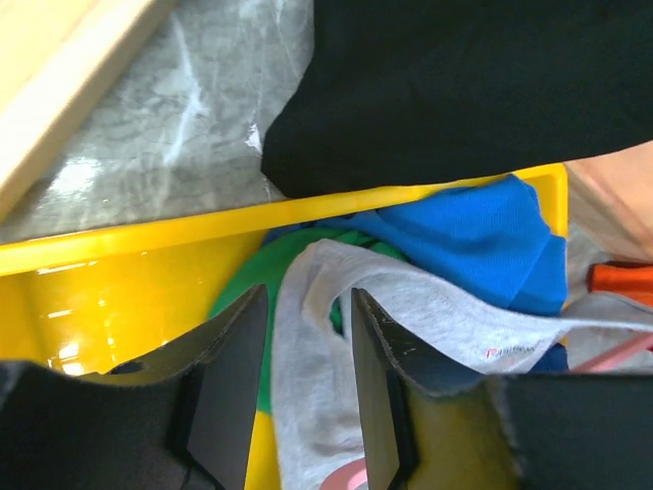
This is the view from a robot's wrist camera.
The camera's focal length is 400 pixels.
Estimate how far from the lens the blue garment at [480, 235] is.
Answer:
roughly 23.2 centimeters
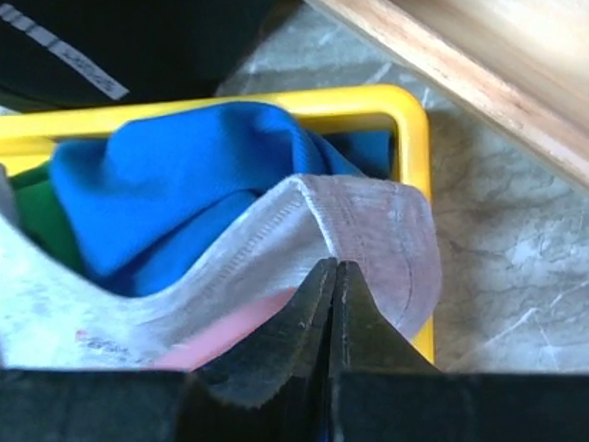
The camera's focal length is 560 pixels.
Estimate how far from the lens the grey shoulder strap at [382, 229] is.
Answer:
roughly 17.9 centimeters
